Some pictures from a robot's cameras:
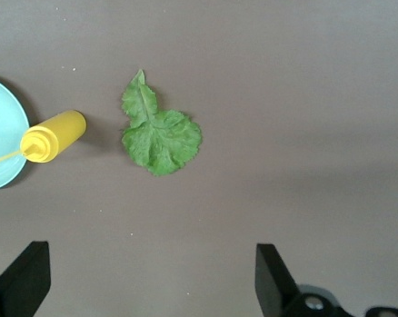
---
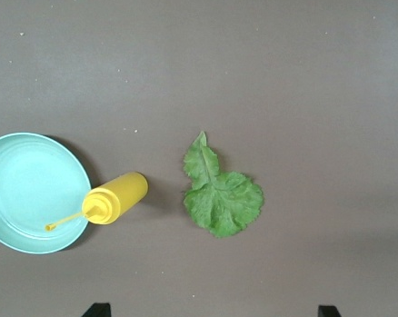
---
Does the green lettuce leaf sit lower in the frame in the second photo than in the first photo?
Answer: yes
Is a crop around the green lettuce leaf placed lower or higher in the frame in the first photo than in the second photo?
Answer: higher
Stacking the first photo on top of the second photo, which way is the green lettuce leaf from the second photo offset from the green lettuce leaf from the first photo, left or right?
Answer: right
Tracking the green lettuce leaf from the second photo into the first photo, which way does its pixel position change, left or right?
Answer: left
